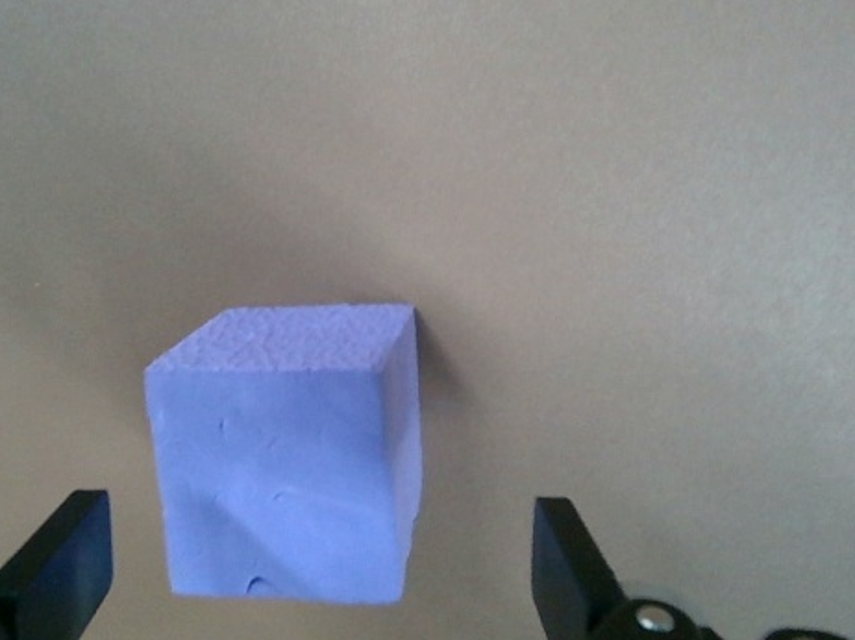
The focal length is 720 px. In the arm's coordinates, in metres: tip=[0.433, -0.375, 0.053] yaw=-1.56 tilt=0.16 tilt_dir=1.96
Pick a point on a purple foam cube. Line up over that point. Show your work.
Purple foam cube: pixel (291, 457)
Where the gripper would land: (323, 532)
Offset right in the image: about -0.006 m
Offset up in the image: about 0.020 m
Image right, in the arm's axes = (cos(yaw), sin(yaw)) = (cos(-1.56), sin(-1.56)) = (0.011, -1.000)
Image up, in the arm's axes = (-sin(yaw), cos(yaw)) = (1.000, 0.011)
Move = offset right * image right + offset up * image up = -0.006 * (0.011, -1.000) + 0.020 * (1.000, 0.011) = (0.020, 0.006) m
New position = tip + move = (0.433, -0.375) + (0.020, 0.006) = (0.453, -0.369) m
Distance to move = sqrt(0.020^2 + 0.006^2) = 0.021 m
Lined up before moving (within 0.02 m)? 0.021 >= 0.02, so no
